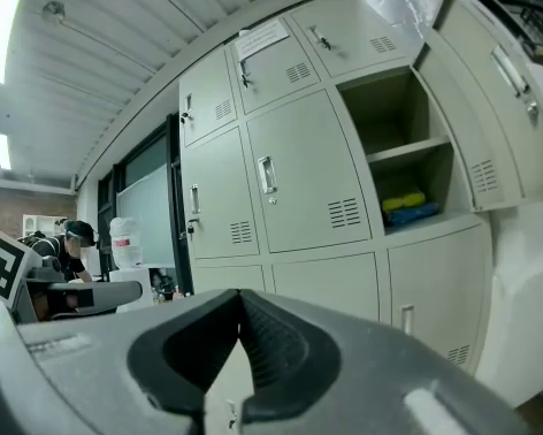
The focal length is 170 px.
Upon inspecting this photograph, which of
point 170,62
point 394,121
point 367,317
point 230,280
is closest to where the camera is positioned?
point 367,317

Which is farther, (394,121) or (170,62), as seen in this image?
(170,62)

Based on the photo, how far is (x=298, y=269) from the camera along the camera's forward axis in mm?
456

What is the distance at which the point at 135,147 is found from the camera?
82.26 inches

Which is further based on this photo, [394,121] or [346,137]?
[394,121]

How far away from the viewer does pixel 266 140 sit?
19.31 inches

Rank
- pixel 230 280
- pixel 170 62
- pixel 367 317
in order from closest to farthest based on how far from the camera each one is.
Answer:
pixel 367 317
pixel 230 280
pixel 170 62

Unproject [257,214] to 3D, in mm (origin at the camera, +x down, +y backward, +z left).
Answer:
(-8, -500, 41)

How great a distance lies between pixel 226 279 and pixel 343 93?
0.685 metres

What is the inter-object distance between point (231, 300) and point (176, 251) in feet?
5.674

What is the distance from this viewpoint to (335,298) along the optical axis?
421 millimetres

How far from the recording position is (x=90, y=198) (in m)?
2.422

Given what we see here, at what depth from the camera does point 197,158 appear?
591mm

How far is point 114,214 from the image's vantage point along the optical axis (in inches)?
87.68

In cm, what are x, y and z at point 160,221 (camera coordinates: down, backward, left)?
(6.7, -179.7, 130.8)

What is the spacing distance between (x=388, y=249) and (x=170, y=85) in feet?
7.239

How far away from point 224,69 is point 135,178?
8.435 ft

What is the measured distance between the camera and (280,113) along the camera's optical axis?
474mm

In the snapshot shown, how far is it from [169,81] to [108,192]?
285.7 centimetres

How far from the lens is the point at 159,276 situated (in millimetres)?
1903

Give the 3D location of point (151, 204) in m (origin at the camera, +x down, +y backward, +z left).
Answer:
(-0.151, -1.881, 1.527)

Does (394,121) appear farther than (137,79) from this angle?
No

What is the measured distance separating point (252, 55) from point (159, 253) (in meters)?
2.122
